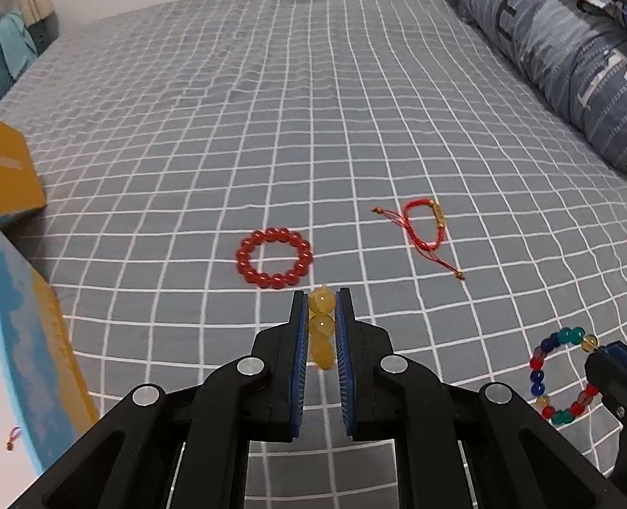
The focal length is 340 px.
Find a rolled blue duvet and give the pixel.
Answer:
[591, 49]

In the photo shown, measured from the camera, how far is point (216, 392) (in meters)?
0.069

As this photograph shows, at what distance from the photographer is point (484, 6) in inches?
24.37

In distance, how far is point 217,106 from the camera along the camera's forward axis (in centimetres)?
52.0

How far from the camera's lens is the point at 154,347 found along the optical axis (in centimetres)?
27.1

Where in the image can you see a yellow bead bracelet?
(323, 326)

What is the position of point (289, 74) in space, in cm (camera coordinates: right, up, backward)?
(-4.9, 35.0, -59.0)

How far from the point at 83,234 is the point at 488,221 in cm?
48.8

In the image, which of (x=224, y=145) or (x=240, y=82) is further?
(x=240, y=82)

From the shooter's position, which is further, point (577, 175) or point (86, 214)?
point (577, 175)

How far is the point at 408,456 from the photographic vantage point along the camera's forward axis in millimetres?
52

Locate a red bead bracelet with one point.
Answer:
[274,258]

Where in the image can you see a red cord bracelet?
[424, 227]

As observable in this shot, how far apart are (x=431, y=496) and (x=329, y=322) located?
0.074 m

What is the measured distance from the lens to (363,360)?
82 mm

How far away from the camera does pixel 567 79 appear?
451 mm

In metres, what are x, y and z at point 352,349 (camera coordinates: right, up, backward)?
(0.010, -0.025, -0.085)

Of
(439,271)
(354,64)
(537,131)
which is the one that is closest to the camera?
(439,271)

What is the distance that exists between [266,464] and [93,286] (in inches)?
9.68

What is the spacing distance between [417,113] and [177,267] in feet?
1.443

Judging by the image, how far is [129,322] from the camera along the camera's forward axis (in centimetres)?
28.3
